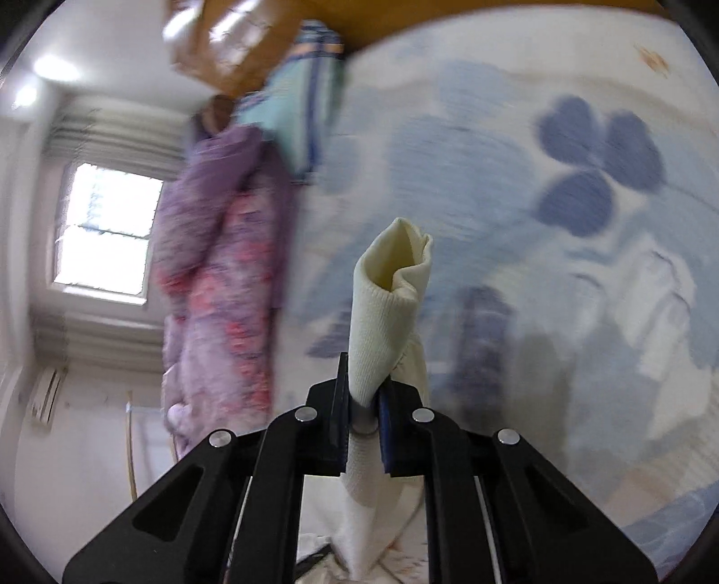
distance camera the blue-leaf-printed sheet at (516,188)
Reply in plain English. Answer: The depth of the blue-leaf-printed sheet at (516,188) is 22.8 centimetres.
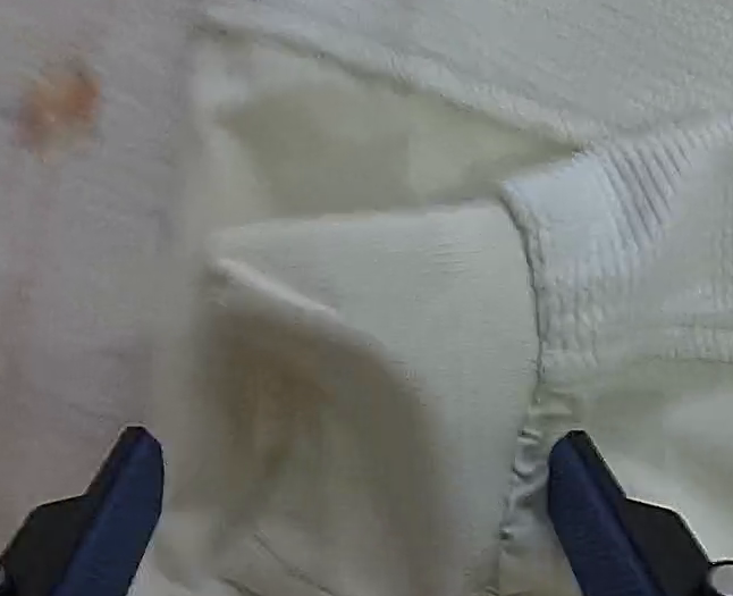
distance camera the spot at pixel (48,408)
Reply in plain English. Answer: The depth of the spot at pixel (48,408) is 17.7 centimetres.
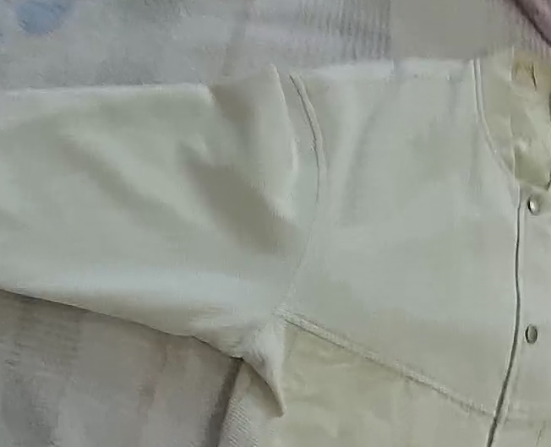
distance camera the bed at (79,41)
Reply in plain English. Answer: The depth of the bed at (79,41) is 46.3 centimetres.
